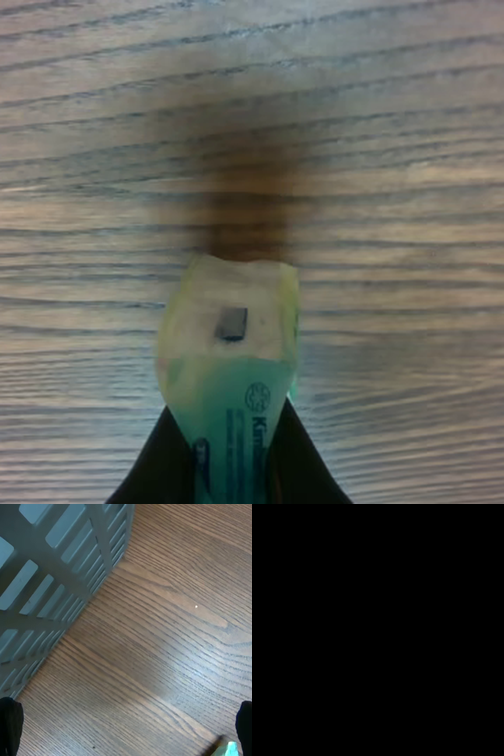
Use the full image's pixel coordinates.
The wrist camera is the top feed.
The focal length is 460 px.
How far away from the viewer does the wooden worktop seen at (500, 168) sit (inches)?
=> 5.2 inches, roughly.
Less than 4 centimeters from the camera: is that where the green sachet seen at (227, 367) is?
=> No
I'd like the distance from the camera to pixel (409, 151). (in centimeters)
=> I'd estimate 12.9 centimeters.
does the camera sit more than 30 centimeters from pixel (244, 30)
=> No
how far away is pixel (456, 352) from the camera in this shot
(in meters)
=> I'd say 0.147 meters.
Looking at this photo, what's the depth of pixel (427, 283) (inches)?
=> Maybe 5.5 inches.
